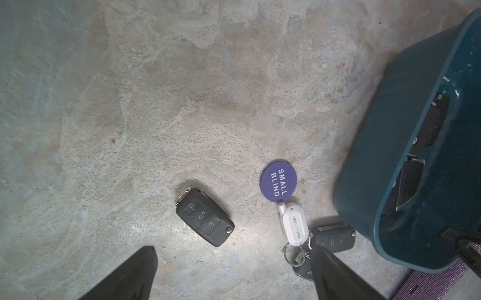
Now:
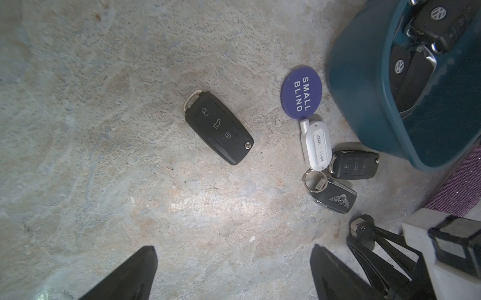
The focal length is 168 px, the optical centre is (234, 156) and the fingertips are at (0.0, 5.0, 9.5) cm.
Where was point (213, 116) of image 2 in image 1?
[199, 209]
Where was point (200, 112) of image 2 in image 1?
[188, 207]
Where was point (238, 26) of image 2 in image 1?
[222, 136]
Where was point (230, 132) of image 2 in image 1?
[213, 222]
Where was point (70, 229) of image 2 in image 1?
[73, 299]
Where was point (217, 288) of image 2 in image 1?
out of view
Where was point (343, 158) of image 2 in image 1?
[319, 237]
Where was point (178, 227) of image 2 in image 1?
[167, 296]
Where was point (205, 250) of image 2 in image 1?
out of view
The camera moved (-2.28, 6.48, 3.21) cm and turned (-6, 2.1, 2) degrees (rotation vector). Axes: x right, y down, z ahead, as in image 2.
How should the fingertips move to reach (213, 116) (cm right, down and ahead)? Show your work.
Same point in image 1: (199, 209)
Lens distortion: small, but non-square pixels can throw off triangulation
Estimated depth: about 13.9 cm
Right of the camera: about -1.7 cm
Down from the camera: about -3.1 cm
Offset = (right, down, depth) - fingertips = (-1.7, -3.1, 13.9) - (0.0, 5.0, 9.5) = (-1.7, -8.1, 4.4) cm
Would the fingertips close on that exact spot? no
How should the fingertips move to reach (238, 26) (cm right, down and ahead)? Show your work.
Same point in image 1: (222, 136)
Lens distortion: small
With the camera's turn undone = (222, 136) rotated by (6, -2.1, -2) degrees = (214, 118)
Parallax in y = 118 - 26 = 92 px
Pixels from centre = 118 - 156 = -38 px
Depth = (focal length * move down - pixels from centre * move ahead) / parallax = (168 * 6.48 - (-38) * 3.21) / 92 = (1088.64 - (-121.98)) / 92 = 1210.62 / 92 = 13.2 cm
Right of the camera: about 0.3 cm
Down from the camera: about -9.6 cm
Offset = (right, down, depth) - fingertips = (0.3, -9.6, 13.2) - (0.0, 5.0, 9.5) = (0.3, -14.6, 3.7) cm
Would the fingertips close on that exact spot? no
